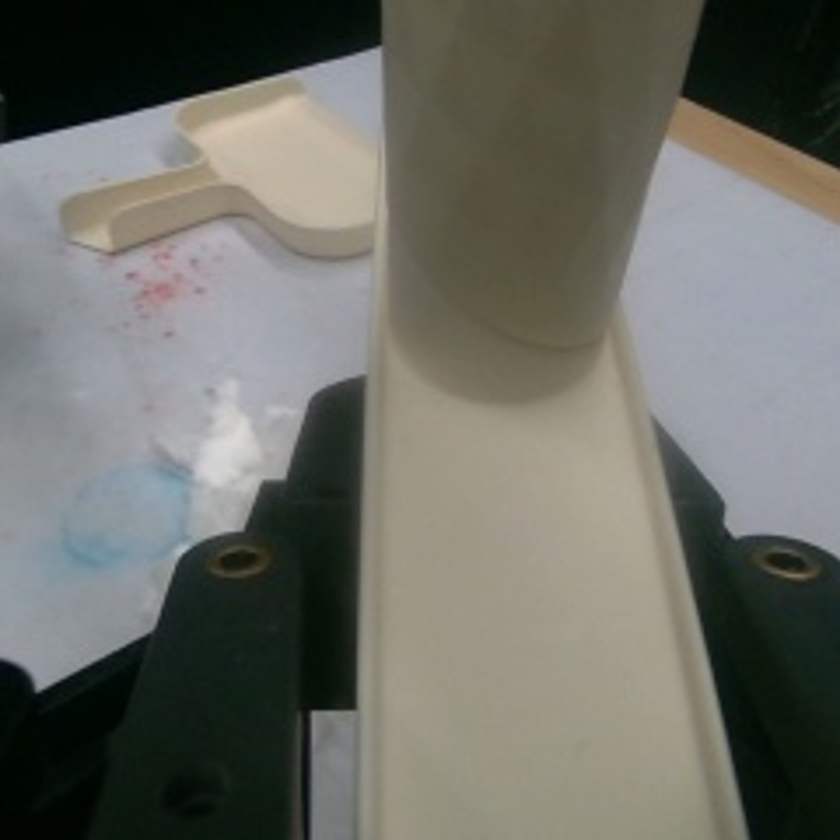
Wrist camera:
1. width of the light blue stain @ (127, 509)?
A. 72 mm B. 42 mm C. 123 mm D. 24 mm
B
